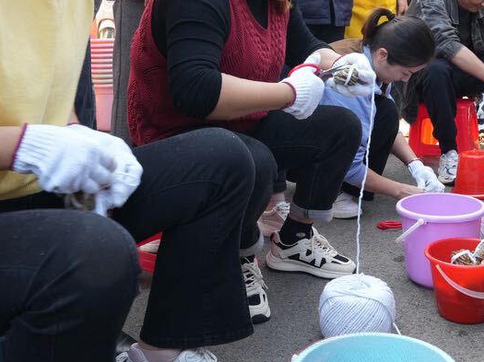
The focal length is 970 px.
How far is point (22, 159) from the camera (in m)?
1.652
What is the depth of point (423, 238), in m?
2.594
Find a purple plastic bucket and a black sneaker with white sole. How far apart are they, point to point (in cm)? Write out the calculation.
Purple plastic bucket: pixel (434, 227), depth ≈ 258.2 cm
Black sneaker with white sole: pixel (309, 257), depth ≈ 271.0 cm
Offset across the image ≈ 34.7 cm
Depth offset = 271.0 - 258.2 = 12.8 cm
Total distance = √(offset across the image² + depth offset²) = √(34.7² + 12.8²) = 37.0 cm
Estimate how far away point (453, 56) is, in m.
3.827
